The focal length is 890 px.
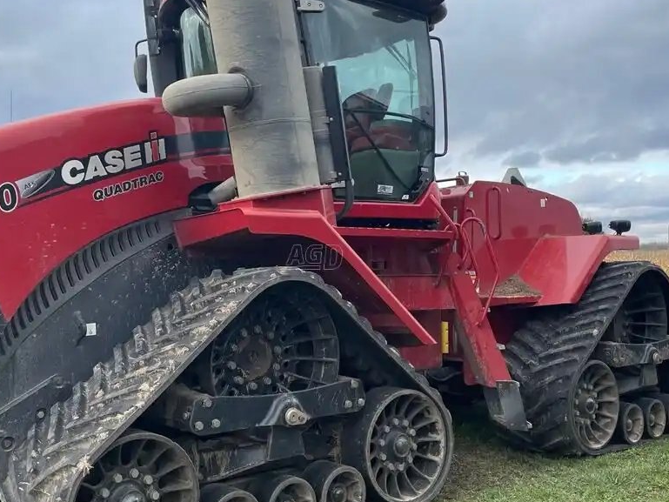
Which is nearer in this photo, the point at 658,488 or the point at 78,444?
the point at 78,444

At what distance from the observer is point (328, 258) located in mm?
5384

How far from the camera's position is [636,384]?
7.45m

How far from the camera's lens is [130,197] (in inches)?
197

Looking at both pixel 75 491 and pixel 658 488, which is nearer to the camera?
pixel 75 491

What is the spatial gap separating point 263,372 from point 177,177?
1.28 metres

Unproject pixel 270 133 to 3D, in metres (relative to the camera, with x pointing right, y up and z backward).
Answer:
(-0.35, 0.65, -4.94)

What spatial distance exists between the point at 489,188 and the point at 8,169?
13.3 feet

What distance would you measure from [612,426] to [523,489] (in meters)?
1.50

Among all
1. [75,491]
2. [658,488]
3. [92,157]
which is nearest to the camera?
[75,491]

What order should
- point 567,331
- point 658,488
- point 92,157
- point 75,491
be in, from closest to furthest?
point 75,491
point 92,157
point 658,488
point 567,331

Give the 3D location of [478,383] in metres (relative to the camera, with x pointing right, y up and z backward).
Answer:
(1.04, -0.96, -6.48)

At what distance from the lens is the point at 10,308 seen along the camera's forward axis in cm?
439

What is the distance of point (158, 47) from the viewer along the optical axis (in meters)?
5.87

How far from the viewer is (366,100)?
5804 millimetres

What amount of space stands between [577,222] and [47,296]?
5404 millimetres

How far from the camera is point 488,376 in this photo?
6.35 metres

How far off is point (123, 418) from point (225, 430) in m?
0.62

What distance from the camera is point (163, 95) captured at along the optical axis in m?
4.81

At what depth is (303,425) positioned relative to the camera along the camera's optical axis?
4912mm

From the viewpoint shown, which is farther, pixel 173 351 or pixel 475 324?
pixel 475 324

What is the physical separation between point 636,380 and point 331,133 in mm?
3741

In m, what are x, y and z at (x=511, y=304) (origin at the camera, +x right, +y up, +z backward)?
(1.35, -0.41, -6.90)
